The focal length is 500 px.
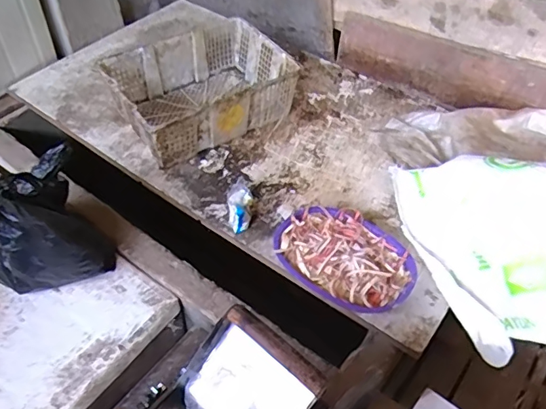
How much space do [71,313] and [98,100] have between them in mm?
743

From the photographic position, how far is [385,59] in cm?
161.4

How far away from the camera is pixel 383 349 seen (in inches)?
39.39

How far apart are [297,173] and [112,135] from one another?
0.55 meters

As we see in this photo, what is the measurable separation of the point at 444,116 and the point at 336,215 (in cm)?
49.5

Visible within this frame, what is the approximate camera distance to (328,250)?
106.3 cm

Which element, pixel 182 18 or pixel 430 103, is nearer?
pixel 430 103

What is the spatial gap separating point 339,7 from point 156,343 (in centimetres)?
116.0

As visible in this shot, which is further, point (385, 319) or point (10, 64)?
point (10, 64)

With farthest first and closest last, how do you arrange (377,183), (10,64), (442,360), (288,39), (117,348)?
1. (288,39)
2. (10,64)
3. (377,183)
4. (442,360)
5. (117,348)

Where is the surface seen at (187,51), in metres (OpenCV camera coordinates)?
(-0.263, -0.469, 1.527)

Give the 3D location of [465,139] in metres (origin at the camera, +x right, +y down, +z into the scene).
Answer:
(0.500, -0.170, 1.309)

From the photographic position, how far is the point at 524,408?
1097 mm

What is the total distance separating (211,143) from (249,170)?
142 mm

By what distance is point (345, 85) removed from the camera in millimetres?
1597

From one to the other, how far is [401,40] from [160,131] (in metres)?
0.81

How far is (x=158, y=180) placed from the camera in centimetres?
129.3

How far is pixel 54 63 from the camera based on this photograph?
166.0 centimetres

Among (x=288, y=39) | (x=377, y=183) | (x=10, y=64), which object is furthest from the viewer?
(x=288, y=39)

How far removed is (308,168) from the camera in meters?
1.34

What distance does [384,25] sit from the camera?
154.9cm

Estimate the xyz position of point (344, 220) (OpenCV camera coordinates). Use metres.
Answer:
(0.161, 0.036, 1.124)
